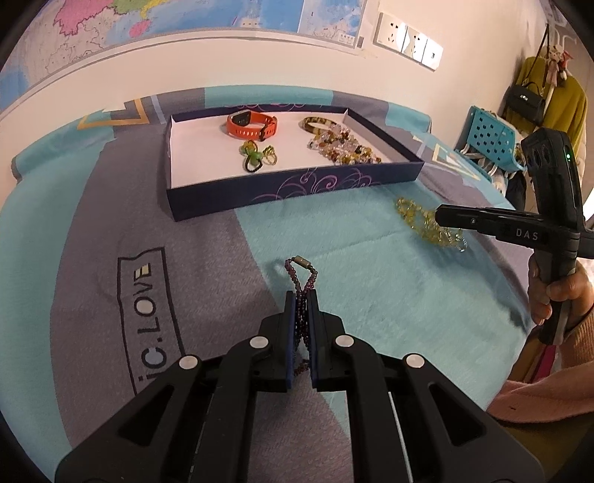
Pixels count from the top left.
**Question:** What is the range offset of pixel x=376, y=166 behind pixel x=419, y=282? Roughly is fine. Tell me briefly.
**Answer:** Approximately 6 centimeters.

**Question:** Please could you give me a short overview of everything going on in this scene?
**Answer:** A dark gripper holds a beaded strand above a teal and grey patterned cloth, with a shallow box of bracelets and a watch-like band behind it. On the right, a hand holds another black gripper device near a yellowish beaded strand. A map and a row of electrical sockets are on the wall, and a bag and clothing hang in the background.

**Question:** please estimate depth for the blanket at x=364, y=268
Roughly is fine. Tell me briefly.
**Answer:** It's 17 centimeters away.

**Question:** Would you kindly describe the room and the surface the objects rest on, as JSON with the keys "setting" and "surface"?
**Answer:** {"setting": "indoor room", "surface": "patterned fabric in teal and grey"}

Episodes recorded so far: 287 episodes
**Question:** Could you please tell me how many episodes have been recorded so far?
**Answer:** So far, 287 episodes have been recorded.

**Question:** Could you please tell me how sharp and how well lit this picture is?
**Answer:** Fairly sharp and evenly lit

